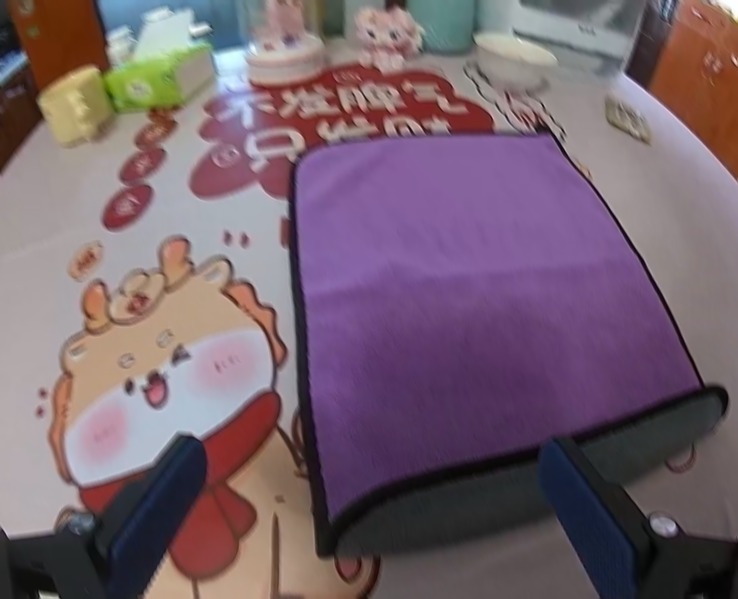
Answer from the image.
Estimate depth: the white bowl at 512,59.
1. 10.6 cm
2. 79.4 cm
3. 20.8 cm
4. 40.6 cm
4
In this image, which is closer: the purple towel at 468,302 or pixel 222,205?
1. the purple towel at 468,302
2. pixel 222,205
1
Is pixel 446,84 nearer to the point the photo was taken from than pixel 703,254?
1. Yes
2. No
2
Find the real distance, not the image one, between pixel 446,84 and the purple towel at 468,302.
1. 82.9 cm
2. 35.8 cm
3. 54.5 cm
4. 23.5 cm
2
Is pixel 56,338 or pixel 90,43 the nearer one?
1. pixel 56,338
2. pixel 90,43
1
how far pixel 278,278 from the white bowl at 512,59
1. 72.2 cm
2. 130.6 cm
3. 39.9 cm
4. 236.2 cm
3
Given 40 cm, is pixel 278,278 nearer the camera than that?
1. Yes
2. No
1
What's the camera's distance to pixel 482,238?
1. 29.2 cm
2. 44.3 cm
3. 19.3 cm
1
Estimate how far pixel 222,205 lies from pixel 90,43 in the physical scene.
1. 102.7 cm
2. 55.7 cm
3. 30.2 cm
2
